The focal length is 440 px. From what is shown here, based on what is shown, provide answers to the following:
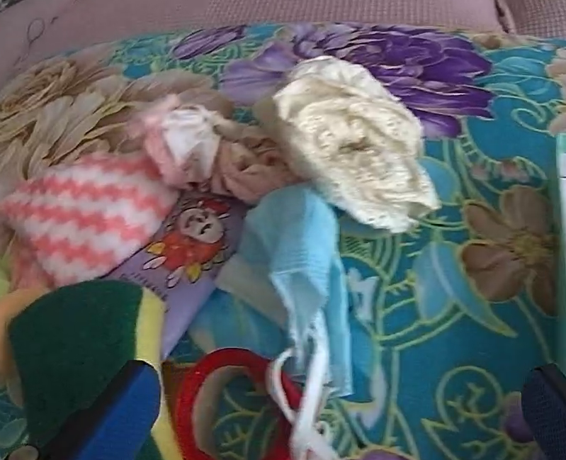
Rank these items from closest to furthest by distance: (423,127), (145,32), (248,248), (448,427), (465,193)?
(448,427) < (248,248) < (465,193) < (423,127) < (145,32)

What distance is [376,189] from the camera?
16.8 cm

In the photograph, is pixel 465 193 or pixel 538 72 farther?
pixel 538 72

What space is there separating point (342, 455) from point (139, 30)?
50.5 centimetres

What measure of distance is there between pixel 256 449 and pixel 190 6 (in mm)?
496

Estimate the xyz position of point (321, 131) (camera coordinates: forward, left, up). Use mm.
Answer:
(194, -17, 45)

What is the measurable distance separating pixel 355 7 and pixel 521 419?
397mm

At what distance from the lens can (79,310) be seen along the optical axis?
0.531ft

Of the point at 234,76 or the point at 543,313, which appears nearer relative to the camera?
the point at 543,313

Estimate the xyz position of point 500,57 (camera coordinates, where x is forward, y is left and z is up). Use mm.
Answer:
(281, -160, 132)

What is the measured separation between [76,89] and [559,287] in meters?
0.432

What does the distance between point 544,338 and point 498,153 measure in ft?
0.376

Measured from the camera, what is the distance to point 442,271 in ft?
0.621

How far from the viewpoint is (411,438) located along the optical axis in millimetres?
150

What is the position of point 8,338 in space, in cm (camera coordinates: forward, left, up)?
(17.5, 13.4, -5.0)

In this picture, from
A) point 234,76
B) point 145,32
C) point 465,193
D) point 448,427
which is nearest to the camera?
point 448,427

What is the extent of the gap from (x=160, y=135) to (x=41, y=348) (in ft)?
0.368

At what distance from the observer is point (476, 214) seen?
0.204 m

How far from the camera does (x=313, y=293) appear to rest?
0.132m

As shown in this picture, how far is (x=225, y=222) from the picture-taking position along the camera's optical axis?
21.2cm

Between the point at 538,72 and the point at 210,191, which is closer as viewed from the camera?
the point at 210,191

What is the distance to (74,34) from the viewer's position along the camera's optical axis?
554mm

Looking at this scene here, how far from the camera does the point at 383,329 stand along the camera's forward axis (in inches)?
7.07
